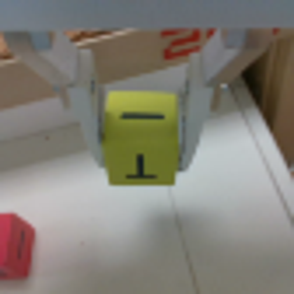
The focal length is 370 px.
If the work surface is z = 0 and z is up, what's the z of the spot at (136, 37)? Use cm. 10.1 cm
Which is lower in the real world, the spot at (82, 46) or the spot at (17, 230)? the spot at (17, 230)
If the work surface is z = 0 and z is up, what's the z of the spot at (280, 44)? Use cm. 5.1 cm
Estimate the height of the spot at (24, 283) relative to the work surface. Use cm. 0.0 cm
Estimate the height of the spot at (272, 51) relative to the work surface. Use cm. 4.2 cm
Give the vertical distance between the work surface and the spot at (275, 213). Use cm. 0.0 cm
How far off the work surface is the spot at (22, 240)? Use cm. 1.9 cm
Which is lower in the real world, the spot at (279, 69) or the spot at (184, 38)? the spot at (279, 69)
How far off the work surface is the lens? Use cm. 24.5 cm
